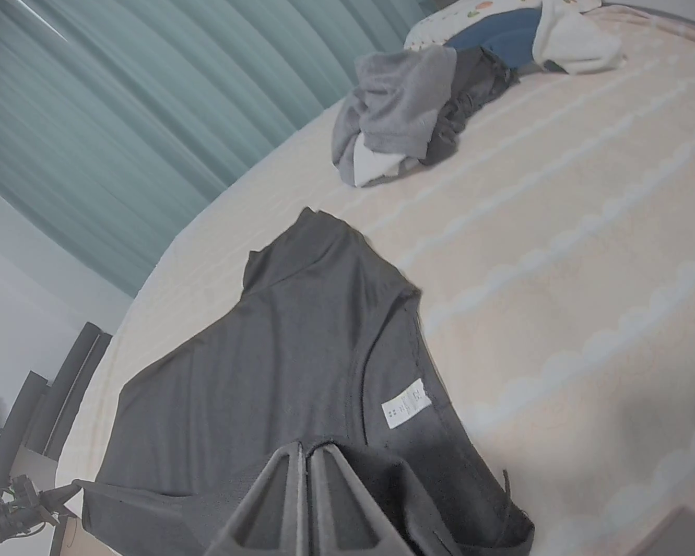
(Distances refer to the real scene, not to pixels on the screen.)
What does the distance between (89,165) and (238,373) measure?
2112mm

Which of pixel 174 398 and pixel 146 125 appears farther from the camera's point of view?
pixel 146 125

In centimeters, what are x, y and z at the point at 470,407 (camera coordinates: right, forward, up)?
(7.4, 14.3, -7.3)

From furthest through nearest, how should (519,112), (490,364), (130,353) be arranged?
(130,353) > (519,112) > (490,364)

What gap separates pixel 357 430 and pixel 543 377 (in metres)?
0.12

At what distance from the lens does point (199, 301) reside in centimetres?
51.5

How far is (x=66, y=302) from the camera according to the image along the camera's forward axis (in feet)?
5.04

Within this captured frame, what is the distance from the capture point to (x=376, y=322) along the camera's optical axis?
21.8cm

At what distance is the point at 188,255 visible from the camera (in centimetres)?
90.7

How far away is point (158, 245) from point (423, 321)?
223.9cm

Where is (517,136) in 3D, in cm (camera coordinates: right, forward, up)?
(20.1, 28.0, 16.5)

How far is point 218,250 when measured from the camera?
26.14 inches

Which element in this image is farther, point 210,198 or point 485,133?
point 210,198

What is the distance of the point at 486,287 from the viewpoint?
0.19 meters

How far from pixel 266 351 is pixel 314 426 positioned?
0.11 meters

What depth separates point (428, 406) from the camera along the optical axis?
155mm

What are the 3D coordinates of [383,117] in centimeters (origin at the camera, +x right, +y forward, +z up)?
(4.9, 31.3, 19.6)

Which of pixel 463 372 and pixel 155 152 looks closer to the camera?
pixel 463 372

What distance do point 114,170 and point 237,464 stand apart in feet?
6.79

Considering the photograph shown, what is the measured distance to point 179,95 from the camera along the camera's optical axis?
3.823ft

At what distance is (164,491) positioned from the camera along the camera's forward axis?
194 millimetres

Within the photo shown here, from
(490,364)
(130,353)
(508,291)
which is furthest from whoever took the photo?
(130,353)

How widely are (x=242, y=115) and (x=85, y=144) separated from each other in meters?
1.12
